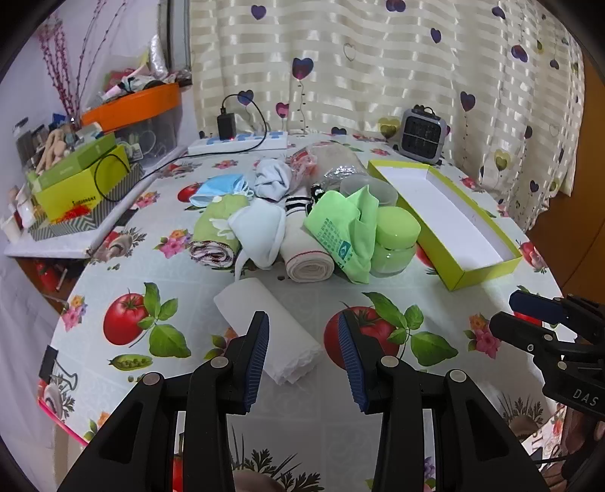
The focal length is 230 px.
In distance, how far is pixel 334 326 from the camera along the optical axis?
20.0cm

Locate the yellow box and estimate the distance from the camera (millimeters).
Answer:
[446, 223], 316 millimeters

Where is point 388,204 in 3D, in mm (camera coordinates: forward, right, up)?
(238, 95, 58)

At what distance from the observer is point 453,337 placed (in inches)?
7.32

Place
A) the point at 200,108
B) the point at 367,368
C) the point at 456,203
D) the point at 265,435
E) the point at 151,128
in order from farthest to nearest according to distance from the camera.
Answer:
the point at 200,108 > the point at 151,128 > the point at 456,203 > the point at 265,435 > the point at 367,368

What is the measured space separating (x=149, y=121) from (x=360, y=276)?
25.55 inches

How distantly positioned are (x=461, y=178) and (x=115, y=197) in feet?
2.64

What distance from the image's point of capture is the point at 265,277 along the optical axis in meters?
0.24

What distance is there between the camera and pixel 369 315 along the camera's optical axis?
20.8 centimetres

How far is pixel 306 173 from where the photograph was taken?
31.2 centimetres

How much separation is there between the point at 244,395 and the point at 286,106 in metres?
0.68

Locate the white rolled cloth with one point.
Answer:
(274, 333)

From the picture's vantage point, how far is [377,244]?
0.22 m

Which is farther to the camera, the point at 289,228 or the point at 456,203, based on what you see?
the point at 456,203

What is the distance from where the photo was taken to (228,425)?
13.5 centimetres

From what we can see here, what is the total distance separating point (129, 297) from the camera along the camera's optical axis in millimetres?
213

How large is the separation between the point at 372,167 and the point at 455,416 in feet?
1.30

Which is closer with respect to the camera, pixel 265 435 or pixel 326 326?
pixel 265 435

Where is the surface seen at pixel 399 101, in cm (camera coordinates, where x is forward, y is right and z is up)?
(52.6, 28.4, 45.4)
